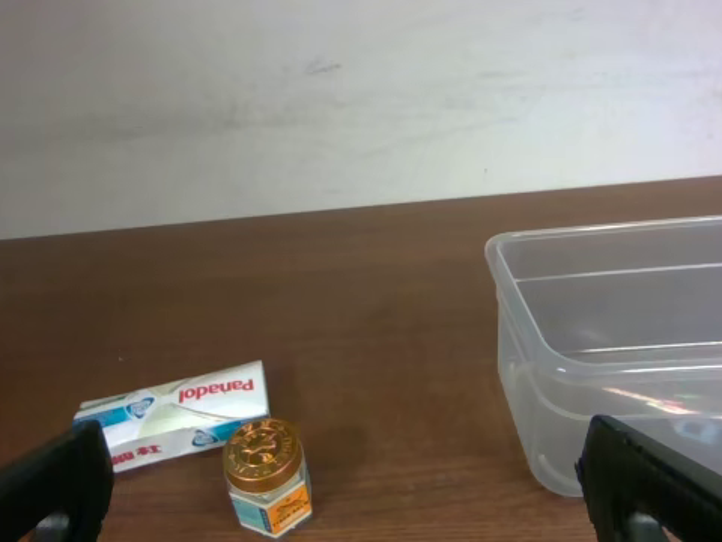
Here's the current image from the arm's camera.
In a selfie-style mirrored version of this photo, is the container seen at (665,315) on the right side?
Answer:
no
If I draw an arrow from the small gold-lidded jar seen at (263,458) to the gripper, does it point right or left?
Answer:
right
If an object sitting exactly at the photo's centre swapped places with the container seen at (665,315), which way would that object move, left or right?
Answer:
right
